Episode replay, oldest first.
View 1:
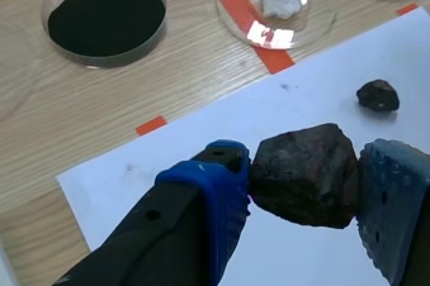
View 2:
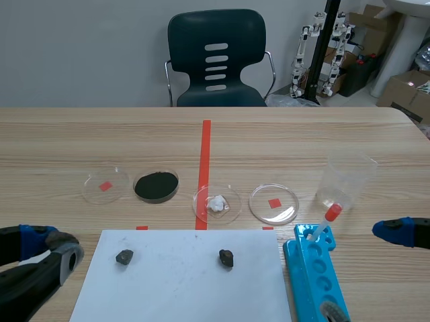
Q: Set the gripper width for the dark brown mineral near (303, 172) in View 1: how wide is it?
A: 0.03 m
